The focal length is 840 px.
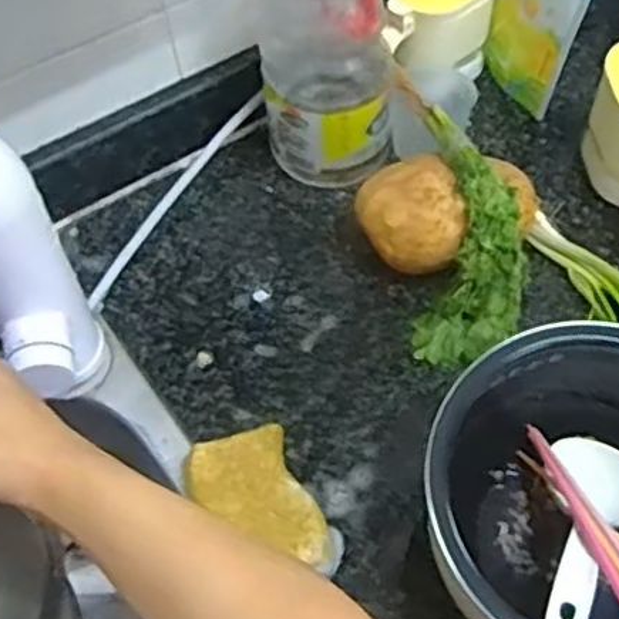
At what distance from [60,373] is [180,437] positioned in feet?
0.335

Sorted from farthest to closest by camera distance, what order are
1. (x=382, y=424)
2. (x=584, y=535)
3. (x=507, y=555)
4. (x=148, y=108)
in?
(x=148, y=108) > (x=382, y=424) > (x=507, y=555) > (x=584, y=535)

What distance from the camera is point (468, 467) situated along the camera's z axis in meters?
0.560

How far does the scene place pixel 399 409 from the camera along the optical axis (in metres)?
0.611

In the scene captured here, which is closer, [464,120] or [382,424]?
[382,424]

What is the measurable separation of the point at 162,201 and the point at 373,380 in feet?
0.754

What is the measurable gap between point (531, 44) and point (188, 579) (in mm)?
553

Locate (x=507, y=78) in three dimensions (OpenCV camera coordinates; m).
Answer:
(0.181, -0.210, 0.763)

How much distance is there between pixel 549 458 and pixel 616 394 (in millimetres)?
64

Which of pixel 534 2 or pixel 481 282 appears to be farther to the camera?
pixel 534 2

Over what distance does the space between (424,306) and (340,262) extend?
79 mm

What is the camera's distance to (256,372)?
0.633 metres

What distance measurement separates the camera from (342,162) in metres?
0.696

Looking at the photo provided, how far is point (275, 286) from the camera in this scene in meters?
0.669

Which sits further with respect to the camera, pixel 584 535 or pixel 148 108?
pixel 148 108

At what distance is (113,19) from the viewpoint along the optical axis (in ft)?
2.027

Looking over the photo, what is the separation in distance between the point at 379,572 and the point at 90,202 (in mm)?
377

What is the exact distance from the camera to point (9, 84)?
1.966ft

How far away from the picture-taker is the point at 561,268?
2.199 ft

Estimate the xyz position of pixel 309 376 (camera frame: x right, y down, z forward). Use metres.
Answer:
(0.001, 0.050, 0.630)

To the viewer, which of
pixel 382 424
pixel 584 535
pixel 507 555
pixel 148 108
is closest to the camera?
pixel 584 535

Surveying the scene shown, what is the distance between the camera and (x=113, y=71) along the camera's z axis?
2.149 ft

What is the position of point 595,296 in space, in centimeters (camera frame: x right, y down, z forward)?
(22.7, -1.0, 64.9)
